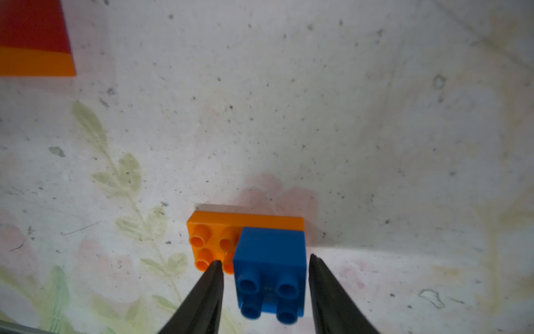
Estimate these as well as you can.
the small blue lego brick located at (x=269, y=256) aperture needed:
3.2cm
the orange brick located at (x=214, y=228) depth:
10.1cm
